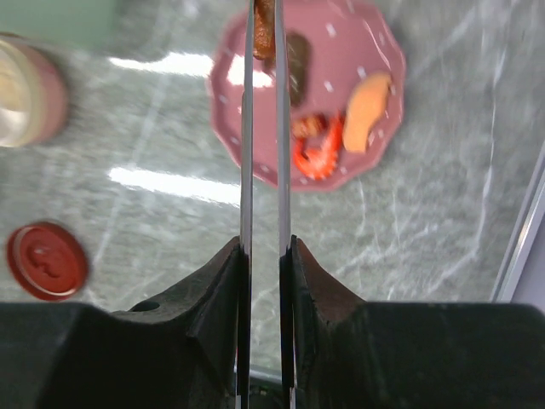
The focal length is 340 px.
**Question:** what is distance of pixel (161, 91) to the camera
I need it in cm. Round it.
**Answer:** 38 cm

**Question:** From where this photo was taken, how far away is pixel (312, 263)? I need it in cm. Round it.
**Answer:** 11 cm

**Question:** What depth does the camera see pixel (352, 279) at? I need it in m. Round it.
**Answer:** 0.40 m

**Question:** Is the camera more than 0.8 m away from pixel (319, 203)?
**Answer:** no

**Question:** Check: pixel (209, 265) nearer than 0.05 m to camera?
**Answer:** no

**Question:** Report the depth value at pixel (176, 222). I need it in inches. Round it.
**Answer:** 17 in

